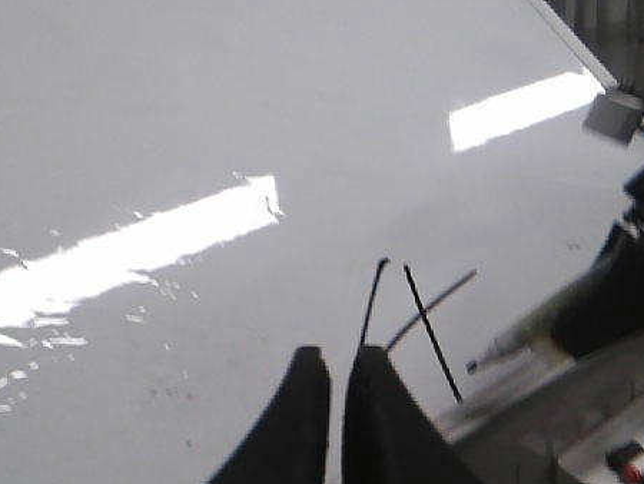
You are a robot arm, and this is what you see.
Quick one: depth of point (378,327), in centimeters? approx. 46.0 centimeters
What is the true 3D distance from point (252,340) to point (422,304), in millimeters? approx. 122 millimeters
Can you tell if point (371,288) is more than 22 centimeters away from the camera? yes
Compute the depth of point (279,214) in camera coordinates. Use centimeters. approx. 47.9 centimeters
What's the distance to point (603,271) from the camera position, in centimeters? approx. 36.7 centimeters
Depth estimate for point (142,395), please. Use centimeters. approx. 39.5 centimeters
